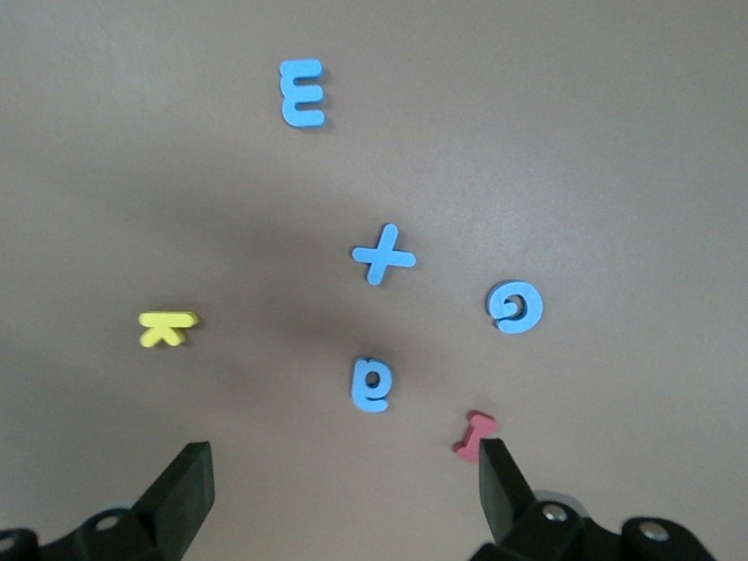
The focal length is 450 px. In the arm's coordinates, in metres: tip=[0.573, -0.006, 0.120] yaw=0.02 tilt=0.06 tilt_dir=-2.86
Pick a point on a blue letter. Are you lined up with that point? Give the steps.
Blue letter: at (367, 396)
Where the gripper would land: (368, 351)
Gap right in the picture ≈ -0.001 m
Gap up in the picture ≈ -0.029 m
Picture right, in the arm's axes = (cos(yaw), sin(yaw)) = (cos(0.02), sin(0.02)) = (1.000, 0.020)
Picture up, in the arm's axes = (-sin(yaw), cos(yaw)) = (-0.020, 1.000)
Move = gap right · picture right + gap up · picture up = -0.001 · (1.000, 0.020) + (-0.029) · (-0.020, 1.000) = (0.000, -0.029) m
New position = tip + move = (0.573, -0.006) + (0.000, -0.029) = (0.573, -0.035) m
Length of the move = √(0.000² + (-0.029)²) = 0.029 m
Lined up (within 0.02 m)? 0.029 ≥ 0.02, so no
